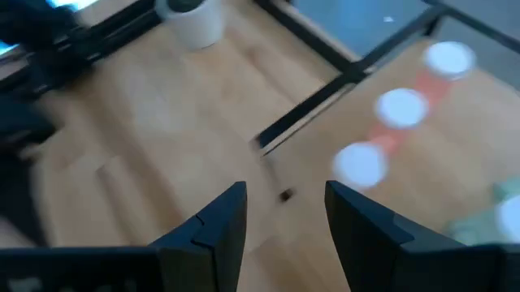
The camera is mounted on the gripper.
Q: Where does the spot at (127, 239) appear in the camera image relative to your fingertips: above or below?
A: below
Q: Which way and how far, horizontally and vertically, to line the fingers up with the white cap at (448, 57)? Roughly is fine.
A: 107 mm right, 51 mm up
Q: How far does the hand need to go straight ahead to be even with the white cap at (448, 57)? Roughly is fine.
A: 81 mm
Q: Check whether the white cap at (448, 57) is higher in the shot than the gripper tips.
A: yes
